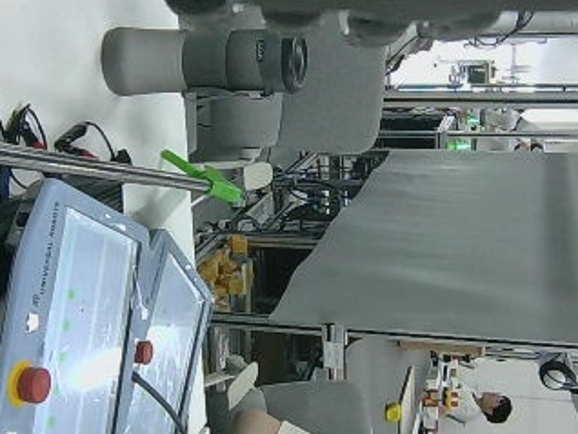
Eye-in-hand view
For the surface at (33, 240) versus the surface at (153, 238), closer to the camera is the surface at (33, 240).
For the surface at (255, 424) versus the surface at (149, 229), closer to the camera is the surface at (149, 229).
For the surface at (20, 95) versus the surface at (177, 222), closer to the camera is the surface at (20, 95).
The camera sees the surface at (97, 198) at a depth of 87.9 centimetres.
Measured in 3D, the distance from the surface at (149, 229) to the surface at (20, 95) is 23.6 centimetres.
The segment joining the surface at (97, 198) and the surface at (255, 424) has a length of 71.9 centimetres.
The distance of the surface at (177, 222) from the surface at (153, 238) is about 21.4 centimetres.
